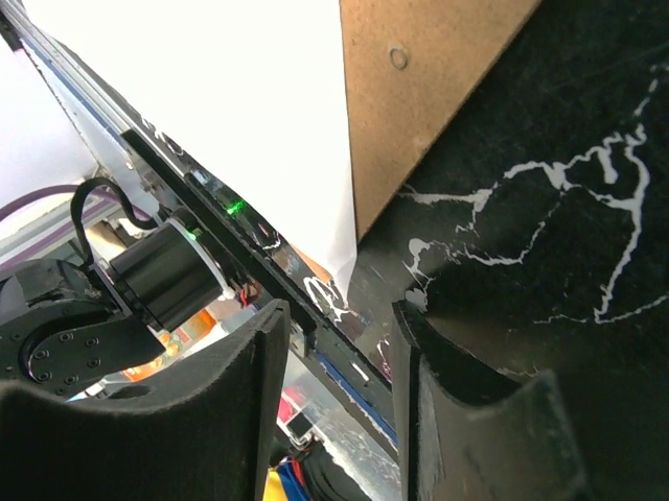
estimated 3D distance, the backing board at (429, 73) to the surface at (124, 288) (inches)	10.1
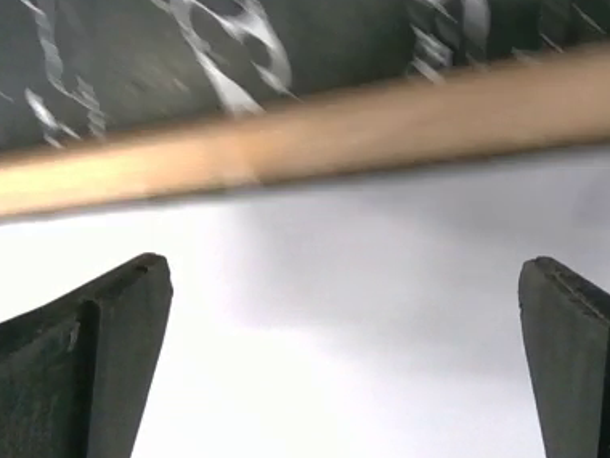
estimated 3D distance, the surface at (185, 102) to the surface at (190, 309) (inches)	2.8
